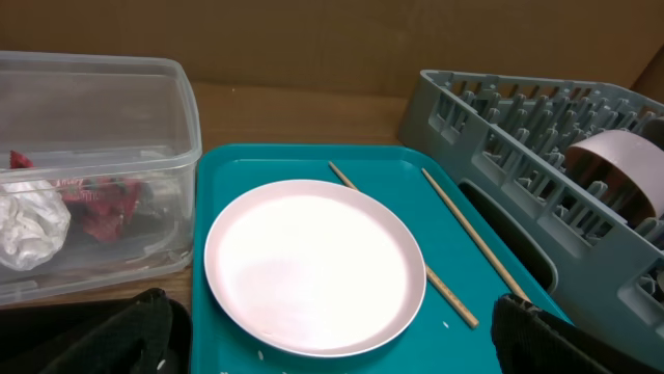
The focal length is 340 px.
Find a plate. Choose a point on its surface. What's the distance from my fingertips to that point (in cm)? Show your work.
Where the fingertips would meet: pixel (329, 307), depth ≈ 9.5 cm
Plate: pixel (316, 274), depth ≈ 28.6 cm
Ahead = object depth - fingertip depth = 28.6 - 9.5 = 19.1 cm
Right of the fingertips ≈ -1.2 cm
Down from the fingertips ≈ 4.0 cm
Distance = √(ahead² + right² + down²) = √(19.1² + (-1.2)² + 4.0²) = 19.6 cm
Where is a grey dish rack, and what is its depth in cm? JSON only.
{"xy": [537, 108], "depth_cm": 58.3}
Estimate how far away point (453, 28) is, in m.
0.601
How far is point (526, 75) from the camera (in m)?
0.702
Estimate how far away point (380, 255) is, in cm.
31.4
